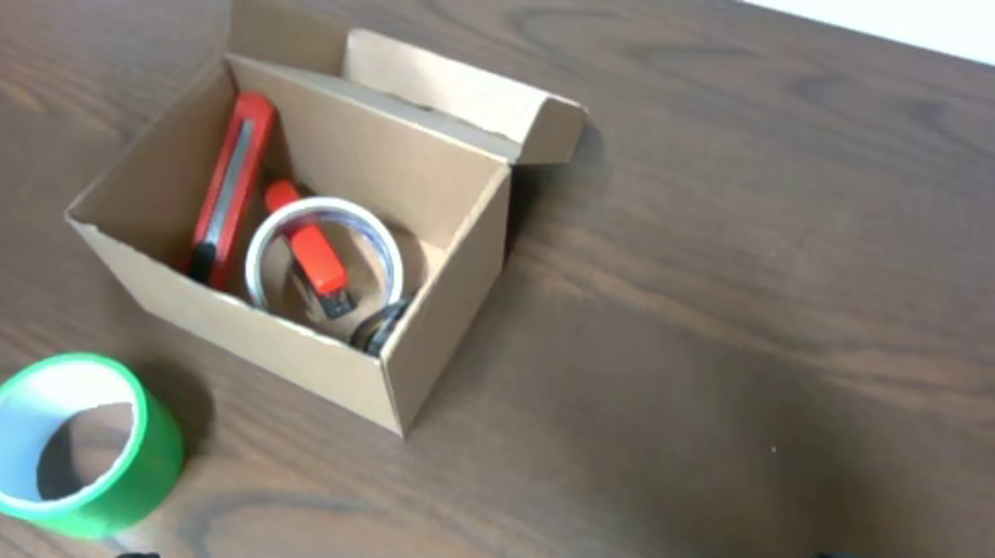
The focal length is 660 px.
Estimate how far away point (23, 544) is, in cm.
35.7
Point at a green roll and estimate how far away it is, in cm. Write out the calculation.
Pixel: (70, 384)
Edge pixels: (4, 383), (139, 518)
Size in pixels = √((139 − 4)² + (518 − 383)²) = 191 px
Physical size ≈ 10.0 cm
Distance from the camera = focal length × physical size ÷ size in pixels = 660 × 10.0 ÷ 191 = 34.6 cm
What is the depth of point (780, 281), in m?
0.440
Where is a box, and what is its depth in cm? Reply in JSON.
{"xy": [409, 128], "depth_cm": 37.4}
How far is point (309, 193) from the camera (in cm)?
46.8
